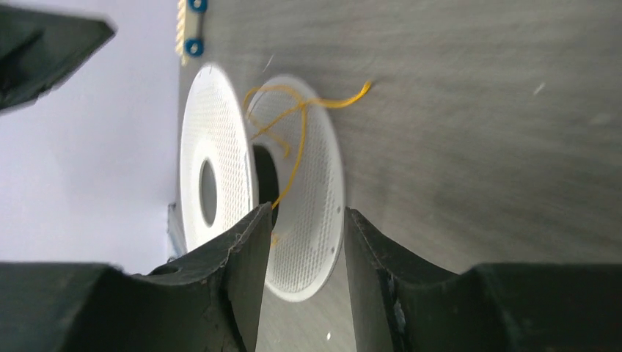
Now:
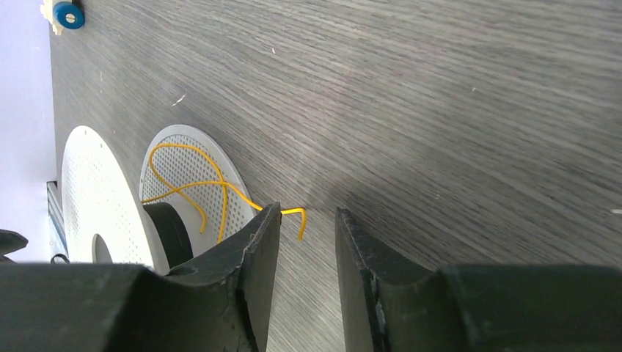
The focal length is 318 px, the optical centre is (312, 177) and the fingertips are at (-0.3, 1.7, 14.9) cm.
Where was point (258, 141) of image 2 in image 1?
[329, 53]
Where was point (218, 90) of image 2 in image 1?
[296, 35]
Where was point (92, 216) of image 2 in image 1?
[205, 144]
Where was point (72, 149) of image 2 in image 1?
[196, 87]
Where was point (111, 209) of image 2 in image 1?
[222, 131]
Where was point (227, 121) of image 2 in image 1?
[304, 55]
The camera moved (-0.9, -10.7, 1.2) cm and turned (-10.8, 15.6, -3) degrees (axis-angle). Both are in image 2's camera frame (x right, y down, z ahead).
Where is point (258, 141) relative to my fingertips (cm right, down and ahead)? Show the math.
Match in image 1: (329, 53)
Lens distortion: small
Without the rotation = (329, 53) rotated by (10.8, -15.6, 3) degrees = (247, -28)
Shift in y = -28 - 141 = -169 px
Pixels from centre = -28 - 177 = -205 px
Depth = (focal length * move down - pixels from centre * move ahead) / shift = (318 * (-10.7) - (-205) * 1.2) / (-169) = (-3402.6 - (-246)) / (-169) = -3156.6 / (-169) = 18.7 cm
Right of the camera = (x - centre x) * depth / focal length = (258 - 312) * 18.7 / 318 = -3.2 cm
Down from the camera = (y - centre y) * depth / focal length = (141 - 177) * 18.7 / 318 = -2.1 cm
Offset = (right, down, depth) - fingertips = (-3.2, -2.1, 18.7) - (-0.3, 1.7, 14.9) = (-2.9, -3.8, 3.8) cm
Between the fingers? no
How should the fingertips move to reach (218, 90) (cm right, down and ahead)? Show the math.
Match in image 1: (296, 35)
Lens distortion: small
Without the rotation = (296, 35) rotated by (10.8, -15.6, 3) degrees = (209, -59)
Shift in y = -59 - 90 = -149 px
Pixels from centre = -59 - 177 = -236 px
Depth = (focal length * move down - pixels from centre * move ahead) / shift = (318 * (-10.7) - (-236) * 1.2) / (-149) = (-3402.6 - (-283.2)) / (-149) = -3119.4 / (-149) = 20.9 cm
Right of the camera = (x - centre x) * depth / focal length = (218 - 312) * 20.9 / 318 = -6.2 cm
Down from the camera = (y - centre y) * depth / focal length = (90 - 177) * 20.9 / 318 = -5.7 cm
Offset = (right, down, depth) - fingertips = (-6.2, -5.7, 20.9) - (-0.3, 1.7, 14.9) = (-5.9, -7.4, 6.0) cm
Between the fingers? no
